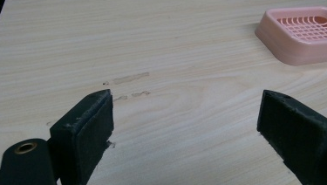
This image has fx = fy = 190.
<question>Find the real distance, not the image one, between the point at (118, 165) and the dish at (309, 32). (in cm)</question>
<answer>30.1cm</answer>
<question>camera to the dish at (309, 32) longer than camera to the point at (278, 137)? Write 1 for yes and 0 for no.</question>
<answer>1</answer>
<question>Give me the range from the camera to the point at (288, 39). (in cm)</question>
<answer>22.6cm</answer>
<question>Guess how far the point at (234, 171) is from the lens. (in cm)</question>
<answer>15.3cm</answer>
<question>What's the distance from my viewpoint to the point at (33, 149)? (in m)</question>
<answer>0.063m</answer>
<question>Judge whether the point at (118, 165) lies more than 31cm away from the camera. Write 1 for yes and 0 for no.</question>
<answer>0</answer>
